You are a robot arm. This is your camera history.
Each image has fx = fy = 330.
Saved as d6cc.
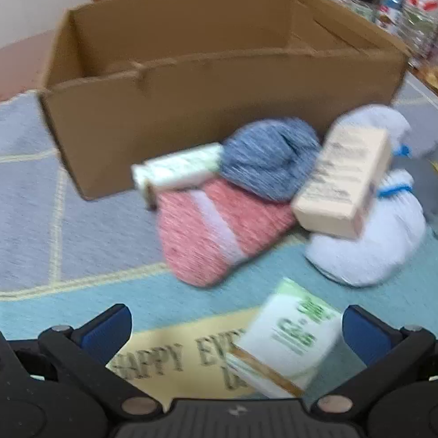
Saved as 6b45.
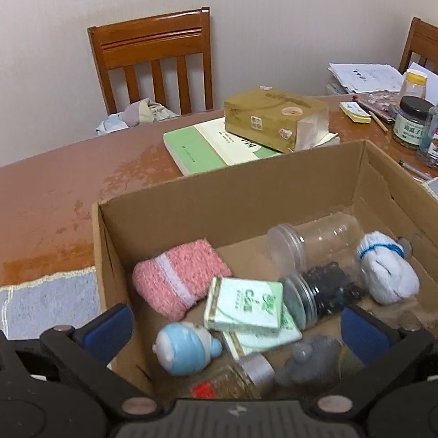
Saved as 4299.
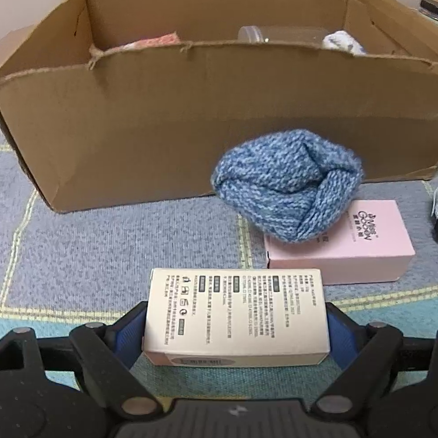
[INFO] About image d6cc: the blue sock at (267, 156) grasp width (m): 0.053
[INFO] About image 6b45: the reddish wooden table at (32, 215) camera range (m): 0.416
